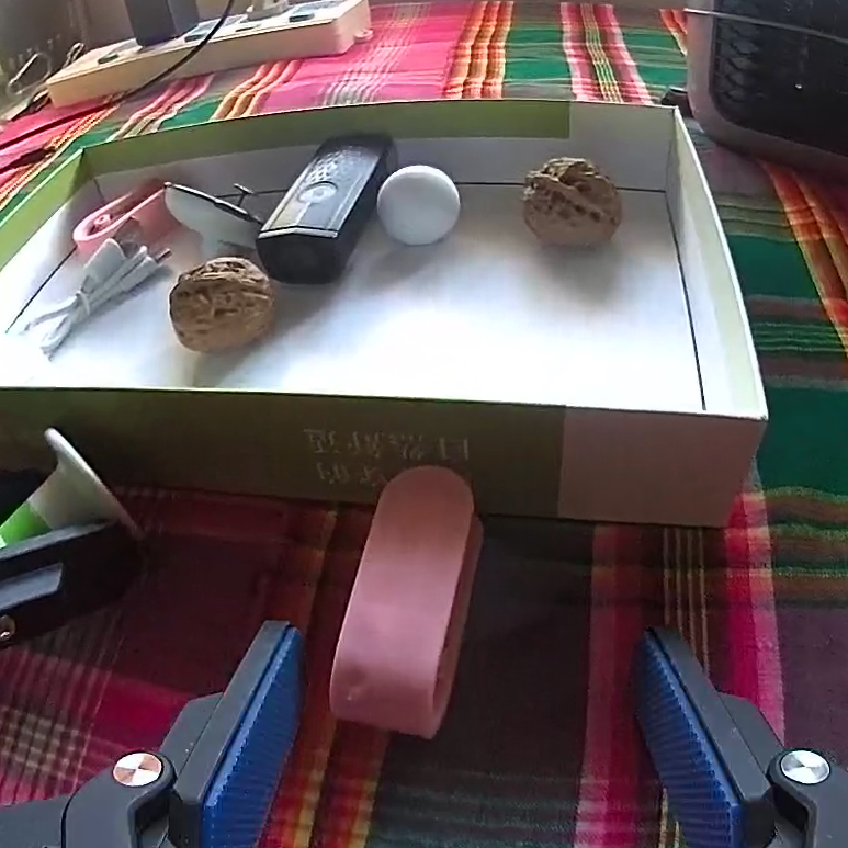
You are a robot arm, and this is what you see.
Turn the picture a full 360 degrees. Is the power strip at <217, 43> now to the left or right of the grey fan heater at <832, 26>? left
Which side edge of the image does the power strip at <217, 43> manage to be nearer to than the white ball at <417, 204>, right or left? left
For a loop over y counting down from height-1 in top-left-origin pixel coordinates, which is reached first, the power strip at <217, 43> or the white ball at <417, 204>? the white ball
If a sideways scanning beam hits the white ball at <417, 204> after the grey fan heater at <832, 26>, is it travelling toward the right or left? left
